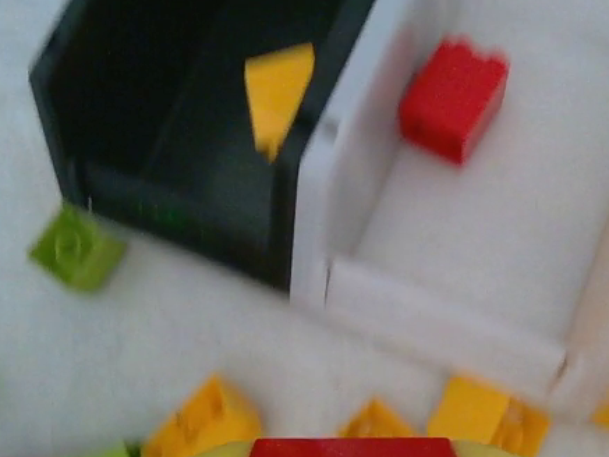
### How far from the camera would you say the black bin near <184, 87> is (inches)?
11.8 in

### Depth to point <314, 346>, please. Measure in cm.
24.7 cm

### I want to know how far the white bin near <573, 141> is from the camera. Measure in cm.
24.2 cm

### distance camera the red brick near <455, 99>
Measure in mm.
227 mm

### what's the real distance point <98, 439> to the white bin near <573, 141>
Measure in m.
0.261 m

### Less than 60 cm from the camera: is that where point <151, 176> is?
yes

